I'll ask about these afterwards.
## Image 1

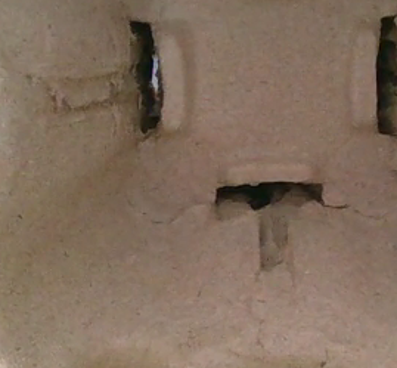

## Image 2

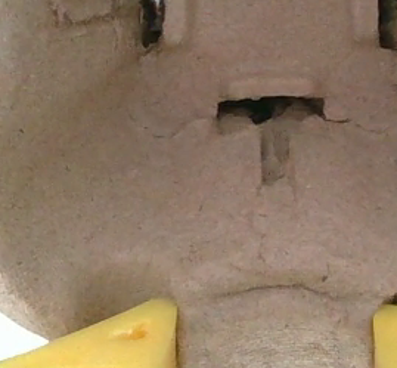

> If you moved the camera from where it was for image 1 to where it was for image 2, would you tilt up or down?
Down.
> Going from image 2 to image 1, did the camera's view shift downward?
No.
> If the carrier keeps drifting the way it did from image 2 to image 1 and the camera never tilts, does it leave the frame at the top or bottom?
Bottom.
